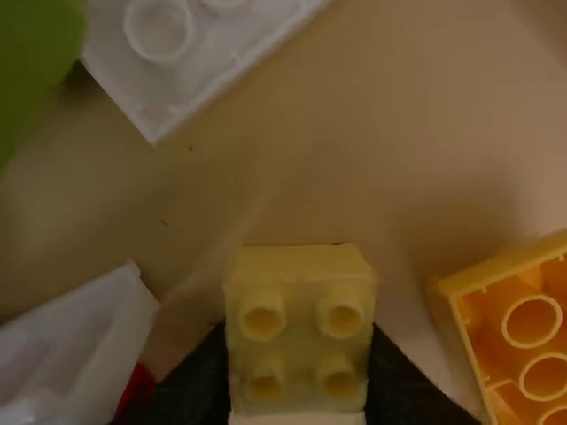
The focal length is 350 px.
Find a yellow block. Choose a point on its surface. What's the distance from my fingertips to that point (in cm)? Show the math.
Where the fingertips would meet: at (292, 341), depth ≈ 9.5 cm
Yellow block: at (299, 324), depth ≈ 7.5 cm
Forward = object depth - fingertip depth = 7.5 - 9.5 = -2.0 cm
Right of the fingertips ≈ 0.1 cm
Down from the fingertips ≈ -1.1 cm
Distance = √(forward² + right² + down²) = √((-2.0)² + 0.1² + (-1.1)²) = 2.3 cm
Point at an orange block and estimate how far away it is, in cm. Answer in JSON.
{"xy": [532, 328], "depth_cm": 7.7}
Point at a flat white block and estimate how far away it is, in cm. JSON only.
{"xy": [199, 53], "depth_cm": 6.7}
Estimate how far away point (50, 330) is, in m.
0.09
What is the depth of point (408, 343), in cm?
10.0
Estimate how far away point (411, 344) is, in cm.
10.0
